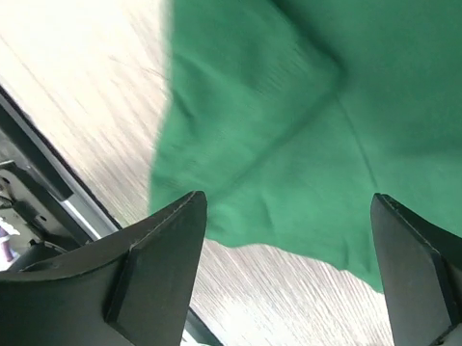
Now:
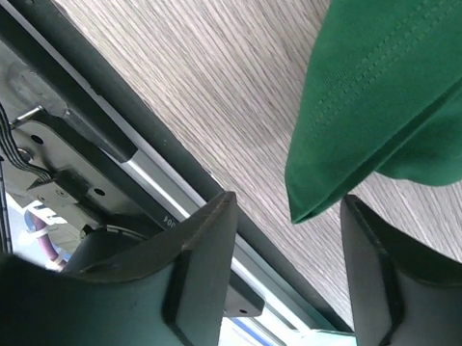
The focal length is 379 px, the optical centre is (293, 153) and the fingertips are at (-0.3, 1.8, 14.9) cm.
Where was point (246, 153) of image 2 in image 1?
[132, 209]
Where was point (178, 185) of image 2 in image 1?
[101, 218]
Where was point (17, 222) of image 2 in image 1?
out of view
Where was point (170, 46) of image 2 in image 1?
[86, 145]
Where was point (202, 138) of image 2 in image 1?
[107, 196]
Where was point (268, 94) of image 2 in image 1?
[140, 180]
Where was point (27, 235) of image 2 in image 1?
out of view
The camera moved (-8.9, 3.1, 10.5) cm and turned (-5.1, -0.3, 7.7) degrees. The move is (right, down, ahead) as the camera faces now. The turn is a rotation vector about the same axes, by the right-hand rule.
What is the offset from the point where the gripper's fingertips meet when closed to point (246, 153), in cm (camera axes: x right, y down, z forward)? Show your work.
Match in image 1: (132, 209)
Lens distortion: small
Corrected for the turn = (132, 209) rotated by (5.1, 0.3, -7.7) degrees = (143, 195)
Shift in x = 143 - 246 = -103 px
Pixels from centre = 143 - 293 = -150 px
Depth = (focal length × move right - pixels from centre × move ahead) / shift = (379 × (-8.9) - (-150) × 10.5) / (-103) = (-3373.1 - (-1575)) / (-103) = -1798.1 / (-103) = 17.5 cm
Right of the camera = (x - centre x) × depth / focal length = (246 - 293) × 17.5 / 379 = -2.2 cm
Down from the camera = (y - centre y) × depth / focal length = (153 - 153) × 17.5 / 379 = 0.0 cm
Offset = (right, down, depth) - fingertips = (-2.2, 0.0, 17.5) - (-0.3, 1.8, 14.9) = (-1.9, -1.8, 2.6) cm
Between the fingers? no
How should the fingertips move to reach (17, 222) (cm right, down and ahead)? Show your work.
Match in image 1: out of view, so can't triangulate
Depth by eye ≈ 26.2 cm
Right of the camera ≈ -19.3 cm
Down from the camera ≈ 4.8 cm
Offset = (right, down, depth) - fingertips = (-19.3, 4.8, 26.2) - (-0.3, 1.8, 14.9) = (-19.0, 3.0, 11.3) cm
Between the fingers? no
